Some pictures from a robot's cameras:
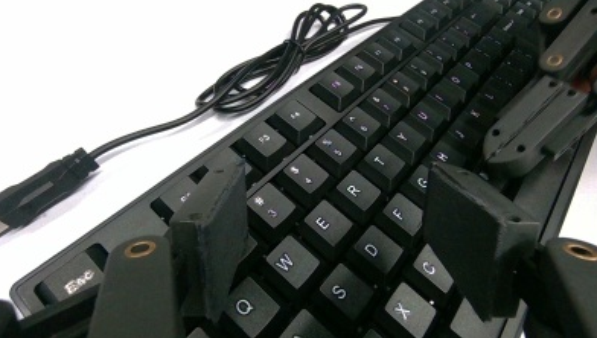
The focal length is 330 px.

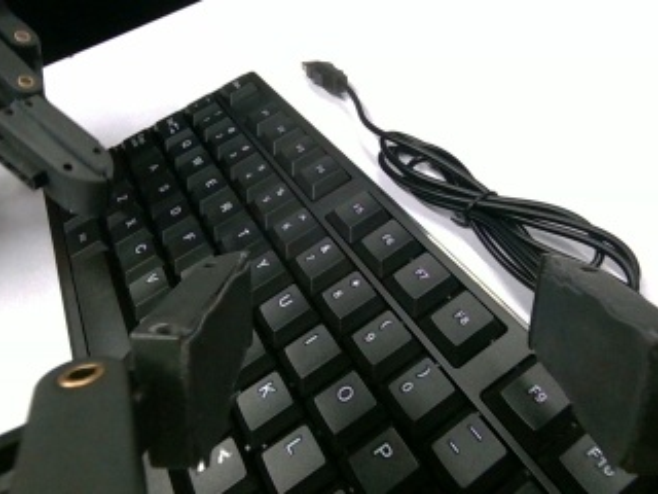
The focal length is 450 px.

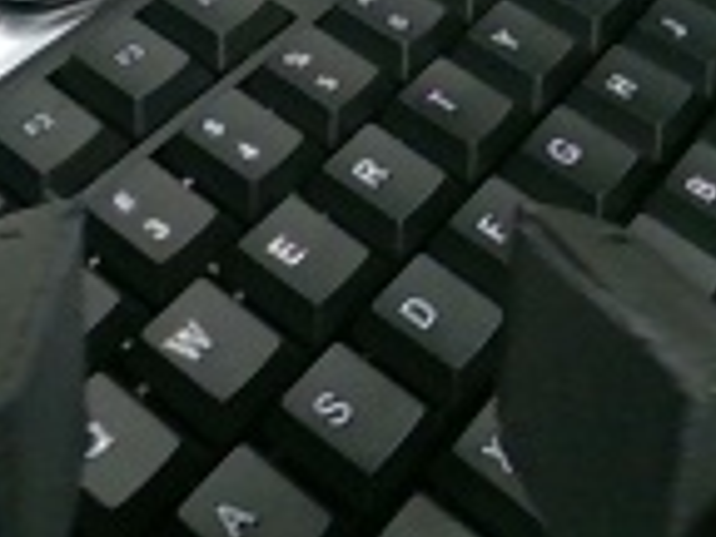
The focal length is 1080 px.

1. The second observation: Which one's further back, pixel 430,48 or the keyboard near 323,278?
pixel 430,48
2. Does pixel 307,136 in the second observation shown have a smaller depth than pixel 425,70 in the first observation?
no
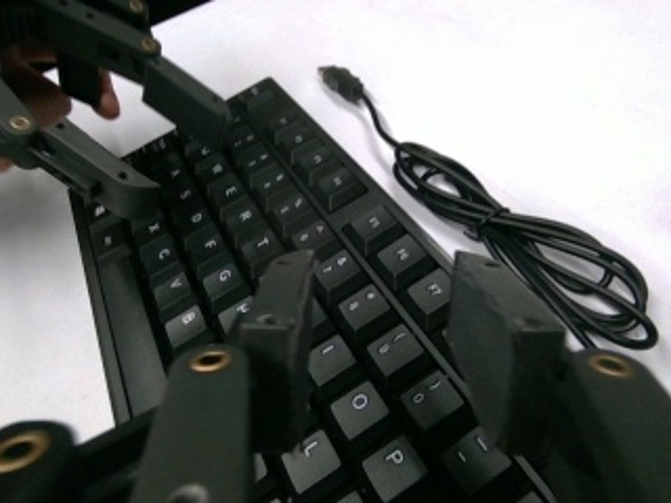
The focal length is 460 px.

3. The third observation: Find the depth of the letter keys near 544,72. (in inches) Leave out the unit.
6.9
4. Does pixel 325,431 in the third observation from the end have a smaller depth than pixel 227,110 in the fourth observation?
yes
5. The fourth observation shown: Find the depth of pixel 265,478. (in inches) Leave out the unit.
5.1
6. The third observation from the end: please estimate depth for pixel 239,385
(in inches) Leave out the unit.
5.3
